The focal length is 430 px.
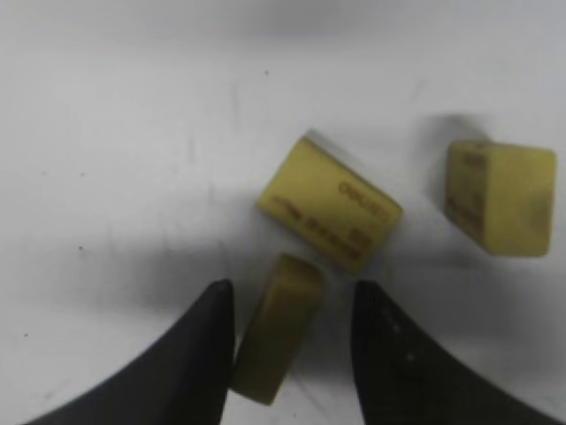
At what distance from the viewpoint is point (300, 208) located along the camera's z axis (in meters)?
0.108

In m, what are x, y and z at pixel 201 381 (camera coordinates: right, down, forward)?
(-0.015, 0.035, 0.083)

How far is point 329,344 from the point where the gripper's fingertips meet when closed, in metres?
0.015

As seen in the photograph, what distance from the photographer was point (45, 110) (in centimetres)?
12.3

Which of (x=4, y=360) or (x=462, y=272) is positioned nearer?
(x=462, y=272)

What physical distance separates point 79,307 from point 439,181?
11.1cm

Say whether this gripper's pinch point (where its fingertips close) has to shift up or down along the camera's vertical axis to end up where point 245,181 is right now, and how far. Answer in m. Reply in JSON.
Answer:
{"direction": "up", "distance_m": 0.040}

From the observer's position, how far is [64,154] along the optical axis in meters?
0.125

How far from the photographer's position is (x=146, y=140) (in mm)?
122

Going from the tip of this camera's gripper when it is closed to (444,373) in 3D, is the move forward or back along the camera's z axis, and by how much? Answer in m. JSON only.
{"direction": "back", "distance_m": 0.044}

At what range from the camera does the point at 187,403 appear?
7.2cm

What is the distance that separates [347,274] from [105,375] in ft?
0.267

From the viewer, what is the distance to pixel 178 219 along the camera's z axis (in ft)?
0.410

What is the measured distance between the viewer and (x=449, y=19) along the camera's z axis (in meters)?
0.109

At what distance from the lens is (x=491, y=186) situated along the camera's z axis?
0.289 feet

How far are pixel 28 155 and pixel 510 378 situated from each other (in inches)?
5.93

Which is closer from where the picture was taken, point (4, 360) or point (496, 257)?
point (496, 257)

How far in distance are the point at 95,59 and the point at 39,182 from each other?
3.9 cm

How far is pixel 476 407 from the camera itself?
6.5 centimetres

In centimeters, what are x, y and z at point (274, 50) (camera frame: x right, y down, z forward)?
(-0.2, -3.8, 11.4)

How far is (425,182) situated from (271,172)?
4.1 centimetres

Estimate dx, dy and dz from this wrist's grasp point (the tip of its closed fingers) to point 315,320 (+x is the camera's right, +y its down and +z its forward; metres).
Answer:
(0.007, 0.001, 0.006)

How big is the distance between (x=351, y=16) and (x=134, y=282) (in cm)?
9.6

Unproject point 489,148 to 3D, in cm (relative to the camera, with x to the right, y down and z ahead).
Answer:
(4.3, -1.0, 9.1)
